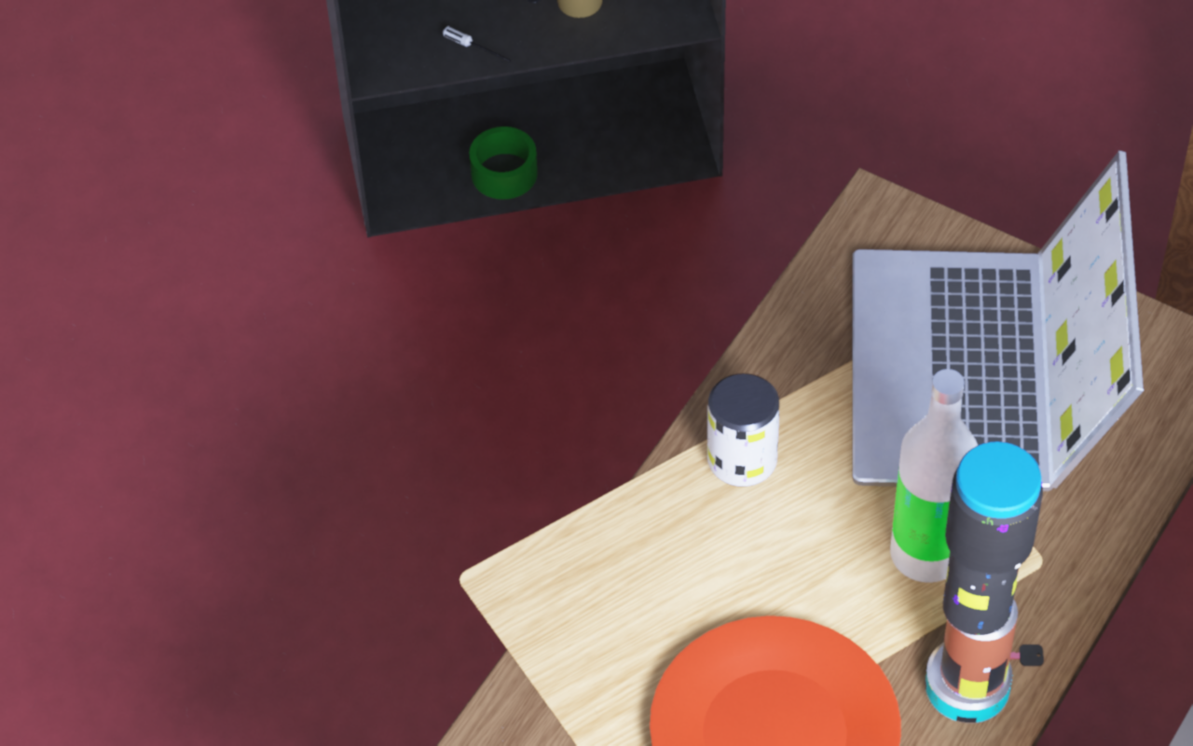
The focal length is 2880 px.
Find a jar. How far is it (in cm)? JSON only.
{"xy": [994, 508], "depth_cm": 257.3}
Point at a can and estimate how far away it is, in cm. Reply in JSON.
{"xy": [743, 429], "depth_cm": 296.9}
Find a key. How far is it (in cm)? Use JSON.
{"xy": [1029, 655], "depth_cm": 292.6}
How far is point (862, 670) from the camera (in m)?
2.901
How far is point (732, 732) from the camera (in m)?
2.878
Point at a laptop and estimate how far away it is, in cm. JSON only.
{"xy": [1003, 338], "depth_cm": 314.7}
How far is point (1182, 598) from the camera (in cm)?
372.4
